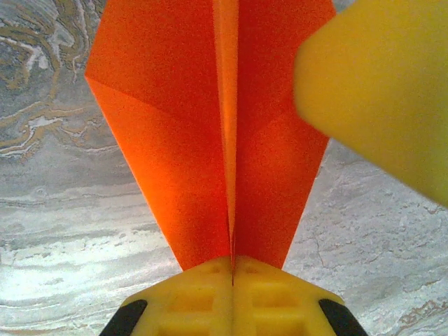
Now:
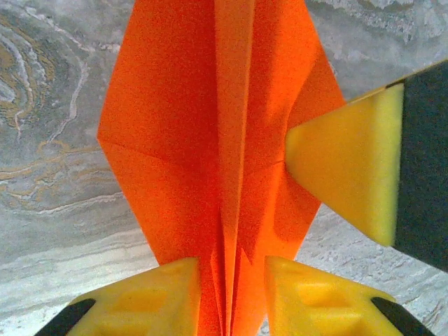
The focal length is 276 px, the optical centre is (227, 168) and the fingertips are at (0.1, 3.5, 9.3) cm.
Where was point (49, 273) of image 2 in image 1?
[91, 207]
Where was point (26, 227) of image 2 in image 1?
[75, 162]
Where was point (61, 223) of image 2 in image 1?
[105, 162]
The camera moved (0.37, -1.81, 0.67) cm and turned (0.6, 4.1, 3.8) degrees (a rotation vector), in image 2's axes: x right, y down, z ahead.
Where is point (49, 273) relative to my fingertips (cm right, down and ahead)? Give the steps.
Same point in image 1: (91, 207)
Lens distortion: small
Without the rotation = (91, 207) rotated by (-0.6, -4.1, -3.8) degrees = (68, 222)
Shift in y = 222 - 273 = -51 px
Pixels from centre = 222 - 168 = 54 px
Depth = (focal length × move down - pixels from centre × move ahead) / shift = (276 × (-1.81) - 54 × 0.67) / (-51) = (-499.56 - 36.18) / (-51) = -535.74 / (-51) = 10.5 cm
Right of the camera ≈ -6.9 cm
Down from the camera ≈ 4.1 cm
From the fingertips = (right, down, depth) - fingertips = (-6.9, 4.1, 10.5) - (0.1, 3.5, 9.3) = (-7.0, 0.6, 1.2) cm
Between the fingers? no
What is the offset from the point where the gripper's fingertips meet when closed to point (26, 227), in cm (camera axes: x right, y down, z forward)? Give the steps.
Same point in image 1: (75, 162)
Lens distortion: small
Without the rotation = (75, 162) rotated by (-0.6, -4.1, -3.8) degrees = (48, 176)
Shift in y = 176 - 227 = -51 px
Pixels from centre = 176 - 168 = 8 px
Depth = (focal length × move down - pixels from centre × move ahead) / shift = (276 × (-1.81) - 8 × 0.67) / (-51) = (-499.56 - 5.36) / (-51) = -504.92 / (-51) = 9.9 cm
Right of the camera = (x - centre x) × depth / focal length = (26 - 227) × 9.9 / 276 = -7.2 cm
Down from the camera = (y - centre y) × depth / focal length = (227 - 168) × 9.9 / 276 = 2.1 cm
From the fingertips = (right, down, depth) - fingertips = (-7.2, 2.1, 9.9) - (0.1, 3.5, 9.3) = (-7.3, -1.4, 0.6) cm
Between the fingers? no
